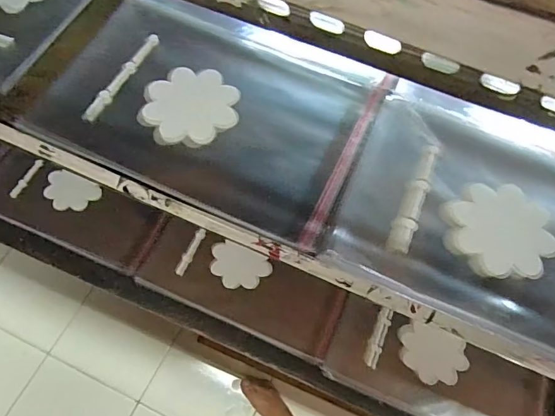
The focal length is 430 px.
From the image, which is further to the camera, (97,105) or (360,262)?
(97,105)

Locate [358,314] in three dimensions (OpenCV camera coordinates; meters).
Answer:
(0.156, 0.202, 0.809)

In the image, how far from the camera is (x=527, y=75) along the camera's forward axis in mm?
155

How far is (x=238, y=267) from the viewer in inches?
33.11

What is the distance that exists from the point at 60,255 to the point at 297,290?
19.89 inches

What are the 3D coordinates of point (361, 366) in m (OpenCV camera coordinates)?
(0.158, 0.297, 0.792)

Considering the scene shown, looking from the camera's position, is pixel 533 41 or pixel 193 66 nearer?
pixel 533 41

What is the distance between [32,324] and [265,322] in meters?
1.045

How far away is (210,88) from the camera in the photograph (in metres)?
0.559

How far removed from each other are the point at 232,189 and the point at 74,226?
0.563m

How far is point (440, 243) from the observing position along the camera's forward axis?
1.537 feet

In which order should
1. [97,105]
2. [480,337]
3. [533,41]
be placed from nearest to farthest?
[533,41]
[480,337]
[97,105]

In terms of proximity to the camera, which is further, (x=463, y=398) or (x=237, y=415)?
(x=237, y=415)

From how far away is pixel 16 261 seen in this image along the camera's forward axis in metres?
1.423

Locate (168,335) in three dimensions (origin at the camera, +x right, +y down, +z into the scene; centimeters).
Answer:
(-31.2, 36.8, 123.5)

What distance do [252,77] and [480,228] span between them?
0.344m

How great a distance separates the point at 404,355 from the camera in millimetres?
776

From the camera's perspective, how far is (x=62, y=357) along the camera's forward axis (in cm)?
121.1

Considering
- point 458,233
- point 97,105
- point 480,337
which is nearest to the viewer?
point 480,337

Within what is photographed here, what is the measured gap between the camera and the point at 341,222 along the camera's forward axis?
479mm

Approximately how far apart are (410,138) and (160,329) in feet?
3.158

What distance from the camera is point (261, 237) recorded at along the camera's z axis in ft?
1.538

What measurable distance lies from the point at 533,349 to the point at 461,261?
0.108 meters
